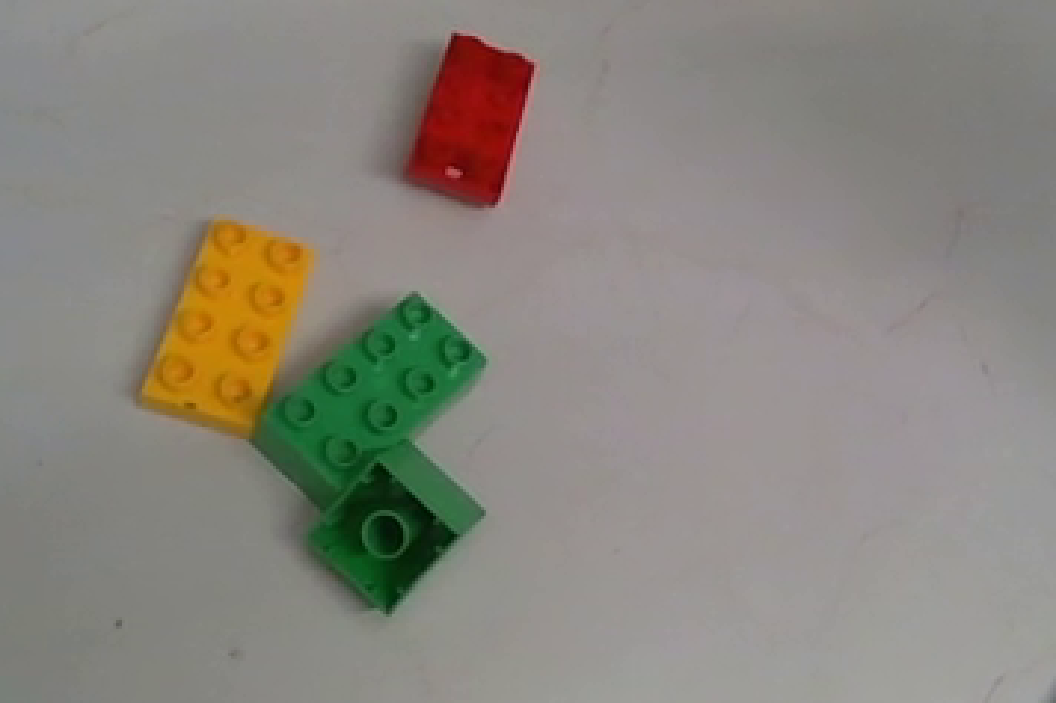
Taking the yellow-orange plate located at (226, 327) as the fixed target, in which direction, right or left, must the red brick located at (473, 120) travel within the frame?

left

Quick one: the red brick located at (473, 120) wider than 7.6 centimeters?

No.

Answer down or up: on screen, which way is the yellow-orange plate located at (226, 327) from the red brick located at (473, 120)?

down

